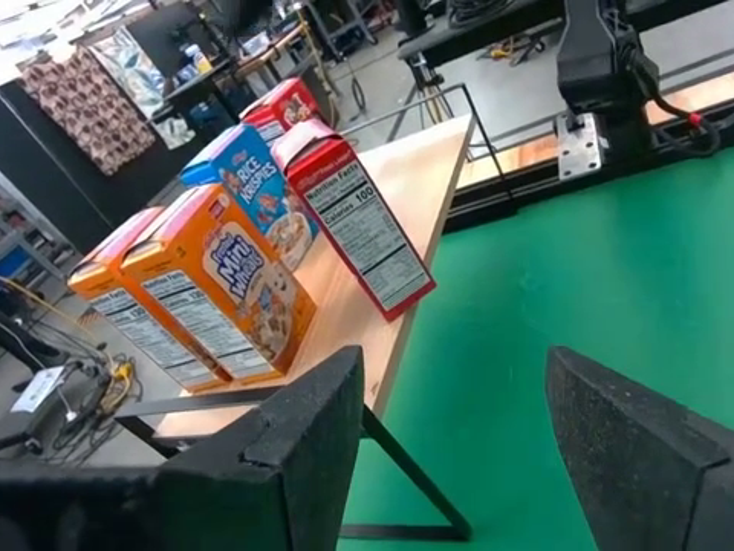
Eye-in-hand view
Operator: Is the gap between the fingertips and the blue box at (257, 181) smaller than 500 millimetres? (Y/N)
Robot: Y
